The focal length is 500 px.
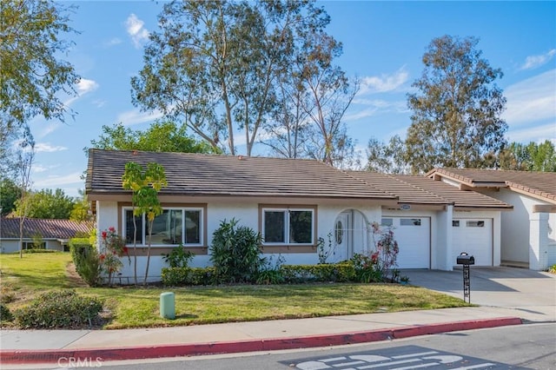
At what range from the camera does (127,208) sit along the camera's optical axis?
614 inches

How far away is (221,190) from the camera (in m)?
16.5

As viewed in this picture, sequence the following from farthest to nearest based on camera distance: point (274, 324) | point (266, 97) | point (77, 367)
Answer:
1. point (266, 97)
2. point (274, 324)
3. point (77, 367)

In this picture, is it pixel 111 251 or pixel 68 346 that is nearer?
pixel 68 346

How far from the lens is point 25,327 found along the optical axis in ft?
30.7

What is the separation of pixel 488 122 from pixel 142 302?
37.2m

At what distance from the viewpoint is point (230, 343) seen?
27.6 feet

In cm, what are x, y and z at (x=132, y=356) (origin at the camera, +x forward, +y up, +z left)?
(780, -269, 228)

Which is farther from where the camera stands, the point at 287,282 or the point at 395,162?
the point at 395,162

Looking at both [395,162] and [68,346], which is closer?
[68,346]

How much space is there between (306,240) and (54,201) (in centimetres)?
6171

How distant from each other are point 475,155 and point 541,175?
619 inches

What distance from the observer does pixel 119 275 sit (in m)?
15.3

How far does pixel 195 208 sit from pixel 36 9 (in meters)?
9.15

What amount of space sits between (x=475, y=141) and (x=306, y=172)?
26.4 meters

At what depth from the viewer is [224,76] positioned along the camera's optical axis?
116 feet

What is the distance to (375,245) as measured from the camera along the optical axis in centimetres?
1827

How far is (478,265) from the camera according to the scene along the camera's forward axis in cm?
2195

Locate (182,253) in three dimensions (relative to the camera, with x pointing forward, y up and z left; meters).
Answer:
(15.71, -2.15, 3.00)

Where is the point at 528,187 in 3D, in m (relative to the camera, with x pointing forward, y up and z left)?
(22.38, -0.10, -11.26)

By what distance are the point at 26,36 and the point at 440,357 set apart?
16.7m

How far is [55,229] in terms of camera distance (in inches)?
2067

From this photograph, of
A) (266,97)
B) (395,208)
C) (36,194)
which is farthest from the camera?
(36,194)
